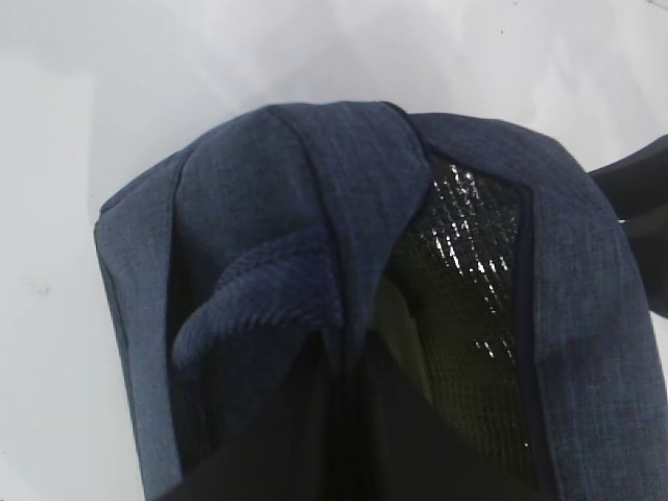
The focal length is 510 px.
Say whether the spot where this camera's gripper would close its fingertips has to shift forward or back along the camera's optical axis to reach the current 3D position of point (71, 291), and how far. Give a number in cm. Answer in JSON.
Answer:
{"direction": "forward", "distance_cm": 13.7}

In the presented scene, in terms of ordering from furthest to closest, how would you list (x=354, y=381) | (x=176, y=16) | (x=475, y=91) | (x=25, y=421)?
(x=475, y=91) → (x=176, y=16) → (x=25, y=421) → (x=354, y=381)

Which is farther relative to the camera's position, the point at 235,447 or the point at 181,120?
the point at 181,120

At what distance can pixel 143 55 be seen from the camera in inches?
11.31

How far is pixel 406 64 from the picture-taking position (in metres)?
0.364

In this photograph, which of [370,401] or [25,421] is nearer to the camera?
[370,401]

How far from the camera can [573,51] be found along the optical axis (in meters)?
0.440

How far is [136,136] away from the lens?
0.920 feet

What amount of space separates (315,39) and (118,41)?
120 millimetres

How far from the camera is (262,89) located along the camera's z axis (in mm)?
315

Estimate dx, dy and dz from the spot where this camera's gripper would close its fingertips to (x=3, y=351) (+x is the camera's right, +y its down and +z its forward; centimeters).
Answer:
(-15.7, 2.3, 12.3)

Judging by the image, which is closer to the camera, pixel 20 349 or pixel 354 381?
pixel 354 381

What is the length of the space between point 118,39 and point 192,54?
39 millimetres

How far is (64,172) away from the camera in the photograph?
0.263 m

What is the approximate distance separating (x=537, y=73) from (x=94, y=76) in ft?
1.076

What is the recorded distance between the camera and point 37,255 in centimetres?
25.4

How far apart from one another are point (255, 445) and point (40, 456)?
0.226m

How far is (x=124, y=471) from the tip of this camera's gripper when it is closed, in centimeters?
19.4

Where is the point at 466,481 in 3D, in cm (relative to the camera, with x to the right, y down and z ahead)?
(1.6, 3.1, 6.4)

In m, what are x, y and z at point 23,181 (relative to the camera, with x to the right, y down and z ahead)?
(-0.153, -0.026, 0.255)

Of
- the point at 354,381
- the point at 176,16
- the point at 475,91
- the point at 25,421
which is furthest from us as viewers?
the point at 475,91

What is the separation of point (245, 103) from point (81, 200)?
0.107 m

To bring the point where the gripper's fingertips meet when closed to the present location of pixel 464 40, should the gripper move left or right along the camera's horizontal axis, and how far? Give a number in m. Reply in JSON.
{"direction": "right", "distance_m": 0.096}

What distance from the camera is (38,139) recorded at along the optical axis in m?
0.260

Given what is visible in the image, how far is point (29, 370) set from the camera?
24.7cm

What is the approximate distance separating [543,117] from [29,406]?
396 mm

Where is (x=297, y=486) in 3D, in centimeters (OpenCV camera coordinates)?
(-0.4, 3.1, 6.3)
